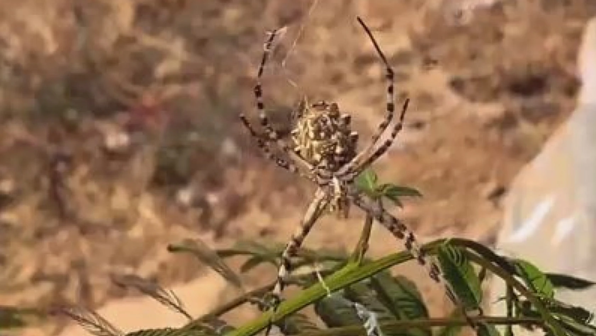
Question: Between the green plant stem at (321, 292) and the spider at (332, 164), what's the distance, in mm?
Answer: Roughly 25 mm in a straight line.

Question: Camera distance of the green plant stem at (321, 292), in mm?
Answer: Close to 347 mm.

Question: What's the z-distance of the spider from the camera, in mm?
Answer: About 351 mm from the camera.

